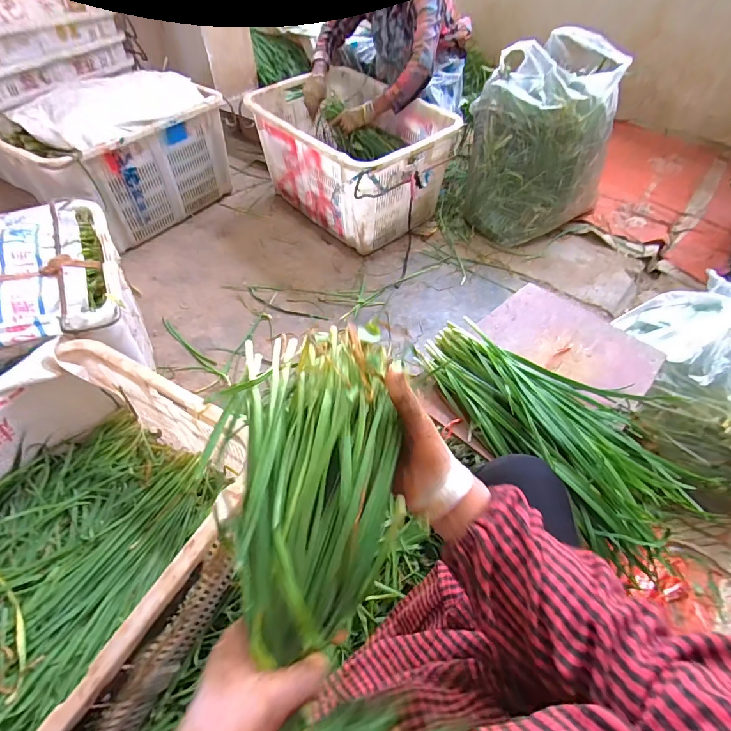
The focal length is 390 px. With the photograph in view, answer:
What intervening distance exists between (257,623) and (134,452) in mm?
663

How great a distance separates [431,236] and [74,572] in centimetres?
140.2

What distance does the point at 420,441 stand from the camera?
347 mm

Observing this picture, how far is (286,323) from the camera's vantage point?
1252 mm

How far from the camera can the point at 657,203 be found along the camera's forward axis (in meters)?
1.655

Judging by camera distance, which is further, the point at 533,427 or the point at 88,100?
the point at 88,100

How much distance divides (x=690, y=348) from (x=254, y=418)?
0.972 meters

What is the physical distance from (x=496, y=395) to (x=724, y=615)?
0.715m

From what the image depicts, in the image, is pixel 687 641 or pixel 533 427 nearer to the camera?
pixel 687 641

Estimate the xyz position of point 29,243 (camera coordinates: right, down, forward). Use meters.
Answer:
(-0.758, -0.274, 0.884)

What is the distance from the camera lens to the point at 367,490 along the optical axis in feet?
1.071

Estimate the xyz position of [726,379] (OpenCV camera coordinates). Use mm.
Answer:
(747, 30, 811)

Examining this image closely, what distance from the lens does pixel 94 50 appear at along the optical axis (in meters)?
1.520

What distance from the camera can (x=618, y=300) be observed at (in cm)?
129.8

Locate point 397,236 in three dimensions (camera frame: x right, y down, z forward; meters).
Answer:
(0.119, -0.483, 1.471)

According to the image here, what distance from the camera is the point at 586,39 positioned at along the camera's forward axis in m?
1.268

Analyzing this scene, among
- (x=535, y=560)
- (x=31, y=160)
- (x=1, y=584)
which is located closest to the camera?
(x=535, y=560)

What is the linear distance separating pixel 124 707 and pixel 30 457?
0.466m

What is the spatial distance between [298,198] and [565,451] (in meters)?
1.337

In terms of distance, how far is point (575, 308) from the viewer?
853 mm

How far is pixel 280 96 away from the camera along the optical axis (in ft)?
5.066

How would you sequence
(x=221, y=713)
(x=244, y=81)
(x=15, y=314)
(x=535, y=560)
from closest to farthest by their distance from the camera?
(x=221, y=713) → (x=535, y=560) → (x=15, y=314) → (x=244, y=81)

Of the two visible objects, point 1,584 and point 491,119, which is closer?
point 1,584
